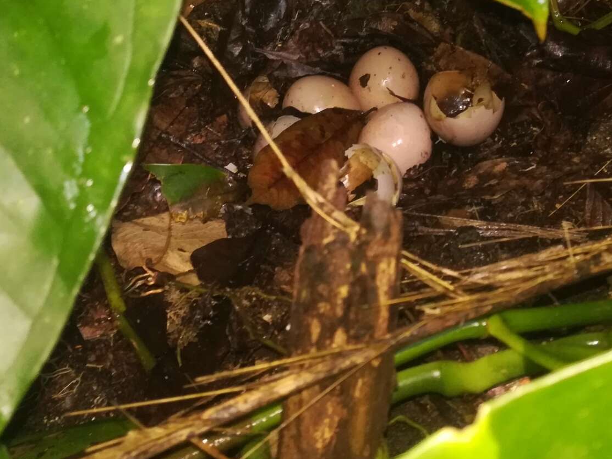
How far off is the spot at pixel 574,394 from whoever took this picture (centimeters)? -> 16.1 centimeters
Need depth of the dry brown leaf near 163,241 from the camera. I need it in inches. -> 14.1 inches
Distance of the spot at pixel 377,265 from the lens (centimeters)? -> 25.0 centimeters
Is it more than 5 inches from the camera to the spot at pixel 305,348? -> Yes
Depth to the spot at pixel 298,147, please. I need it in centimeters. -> 34.7 centimeters
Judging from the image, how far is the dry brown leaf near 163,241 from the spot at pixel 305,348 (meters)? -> 0.128 meters
